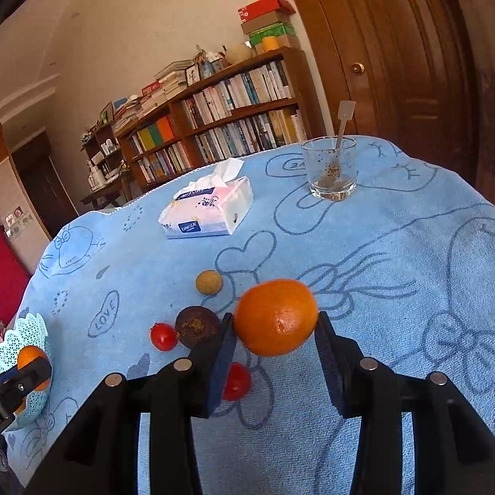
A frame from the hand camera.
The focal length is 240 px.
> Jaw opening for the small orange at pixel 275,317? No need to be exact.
4 centimetres
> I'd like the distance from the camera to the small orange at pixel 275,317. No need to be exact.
10 centimetres
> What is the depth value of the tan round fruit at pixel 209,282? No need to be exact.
23 centimetres
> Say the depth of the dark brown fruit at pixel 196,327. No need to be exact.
19 centimetres
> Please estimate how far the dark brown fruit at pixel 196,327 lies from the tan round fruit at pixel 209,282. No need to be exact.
6 centimetres
